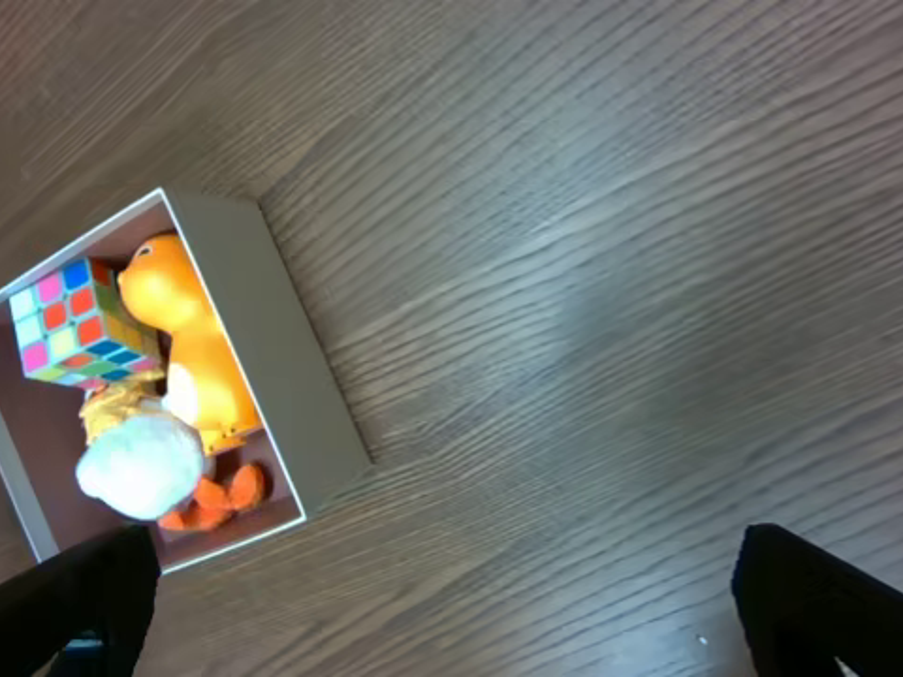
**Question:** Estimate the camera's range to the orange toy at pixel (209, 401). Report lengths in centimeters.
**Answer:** The camera is 34.9 centimeters from the orange toy at pixel (209, 401).

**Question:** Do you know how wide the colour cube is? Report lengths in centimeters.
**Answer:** 6.9 centimeters

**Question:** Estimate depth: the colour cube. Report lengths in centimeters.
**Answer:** The camera is 36.2 centimeters from the colour cube.

